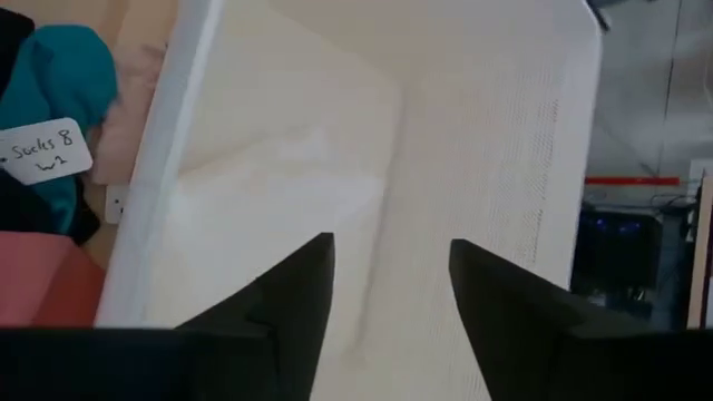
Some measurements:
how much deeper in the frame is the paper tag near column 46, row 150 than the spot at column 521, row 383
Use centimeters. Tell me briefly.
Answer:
15.4 cm behind.
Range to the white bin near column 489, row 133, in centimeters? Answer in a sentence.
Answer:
It's 36.0 cm away.
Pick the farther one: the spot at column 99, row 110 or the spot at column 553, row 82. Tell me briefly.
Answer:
the spot at column 553, row 82
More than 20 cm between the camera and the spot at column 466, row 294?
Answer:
nope
